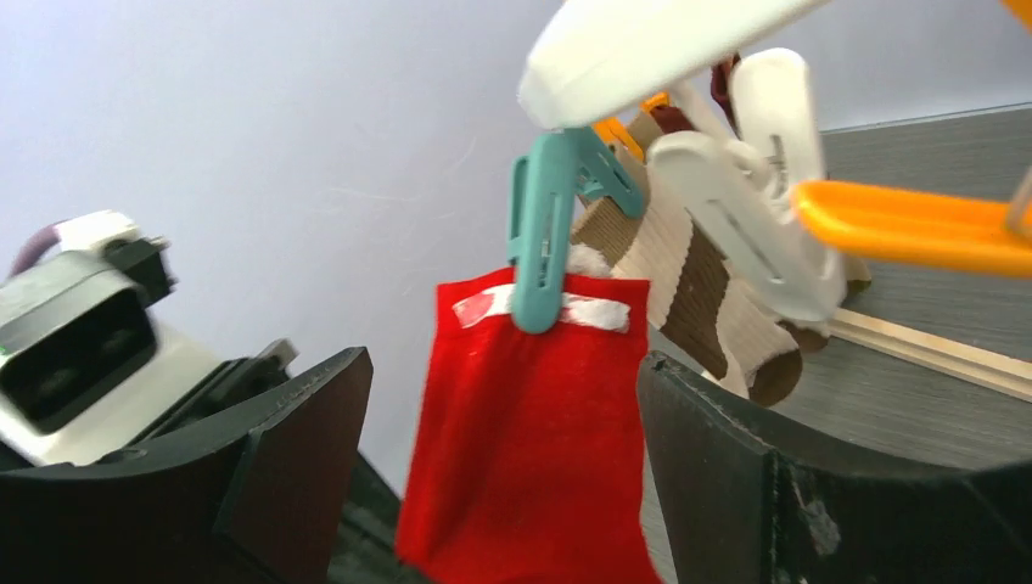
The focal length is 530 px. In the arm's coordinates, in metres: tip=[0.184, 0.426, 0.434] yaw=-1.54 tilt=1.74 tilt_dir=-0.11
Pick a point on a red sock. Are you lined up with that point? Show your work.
Red sock: at (521, 505)
Spot straight below the gripper: (499, 363)
Gap right in the picture ~ -0.022 m (as if seen from straight overhead; perspective puts the point's pixel right of the landing spot)
Gap up in the picture ~ -0.019 m
Picture right, in the arm's axes = (cos(yaw), sin(yaw)) = (cos(-1.54), sin(-1.54)) = (0.031, -1.000)
Picture up, in the arm's axes = (-sin(yaw), cos(yaw)) = (1.000, 0.031)
Move = gap right * picture right + gap up * picture up = -0.022 * (0.031, -1.000) + (-0.019) * (1.000, 0.031) = (-0.020, 0.021) m
Target = tip + move = (0.184, 0.426) + (-0.020, 0.021) = (0.164, 0.447) m
Distance to move = sqrt((-0.020)**2 + 0.021**2) = 0.029 m
Lined up (within 0.02 m)? 0.029 >= 0.02, so no
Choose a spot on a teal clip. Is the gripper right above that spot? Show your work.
Teal clip: at (571, 164)
Spot straight below the gripper: (499, 363)
Gap right in the picture ~ 0.044 m
Gap up in the picture ~ 0.037 m
Picture right, in the arm's axes = (cos(yaw), sin(yaw)) = (cos(-1.54), sin(-1.54)) = (0.031, -1.000)
Picture up, in the arm's axes = (-sin(yaw), cos(yaw)) = (1.000, 0.031)
Move = gap right * picture right + gap up * picture up = 0.044 * (0.031, -1.000) + 0.037 * (1.000, 0.031) = (0.038, -0.043) m
Target = tip + move = (0.184, 0.426) + (0.038, -0.043) = (0.222, 0.383) m
Distance to move = sqrt(0.038**2 + (-0.043)**2) = 0.057 m
Lined up (within 0.02 m)? 0.057 >= 0.02, so no
